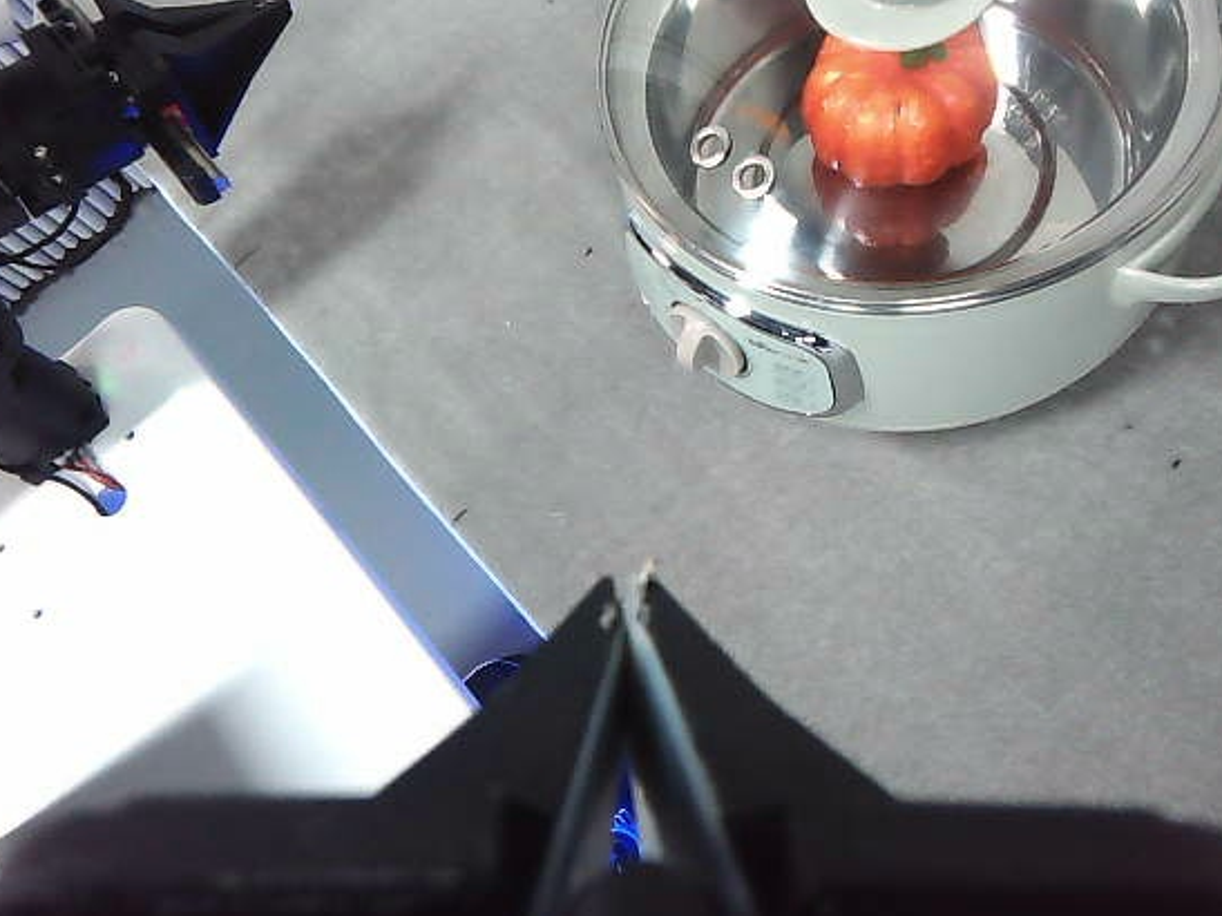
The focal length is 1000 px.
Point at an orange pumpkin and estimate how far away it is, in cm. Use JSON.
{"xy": [894, 119], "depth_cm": 41.9}
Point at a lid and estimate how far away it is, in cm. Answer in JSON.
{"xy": [1113, 25], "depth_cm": 41.9}
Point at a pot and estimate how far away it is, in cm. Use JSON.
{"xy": [919, 309], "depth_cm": 34.7}
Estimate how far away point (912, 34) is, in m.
0.35
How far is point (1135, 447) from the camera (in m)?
0.45
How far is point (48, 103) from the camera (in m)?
0.43
